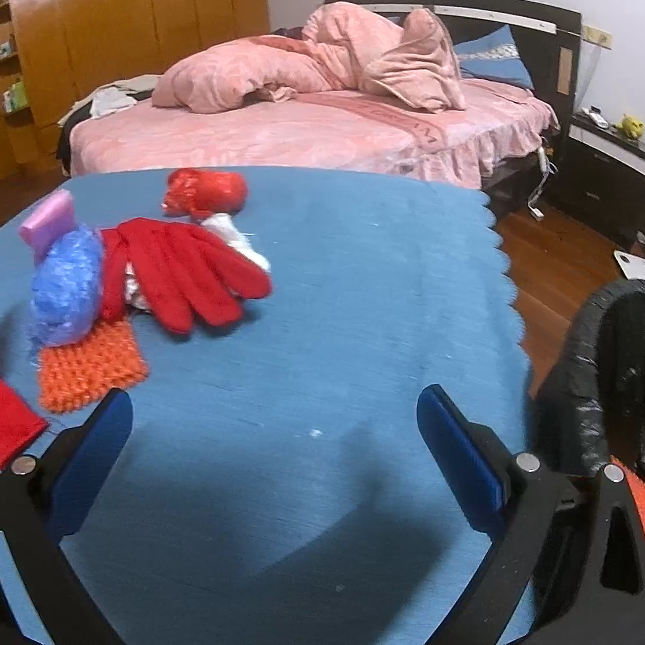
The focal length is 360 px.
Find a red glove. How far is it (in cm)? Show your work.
Pixel: (182, 267)
Edge pixels: (178, 332), (191, 224)
Size in the image = sqrt((191 - 178)^2 + (332 - 224)^2) = 109 px
Actual size ≈ 6.4 cm
Distance = focal length * actual size / size in the image = 360 * 6.4 / 109 = 21.1 cm
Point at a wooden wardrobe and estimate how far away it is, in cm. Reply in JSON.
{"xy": [79, 19], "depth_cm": 185.5}
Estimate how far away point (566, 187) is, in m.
1.174
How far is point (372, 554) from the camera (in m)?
0.108
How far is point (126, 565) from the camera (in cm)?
10.7
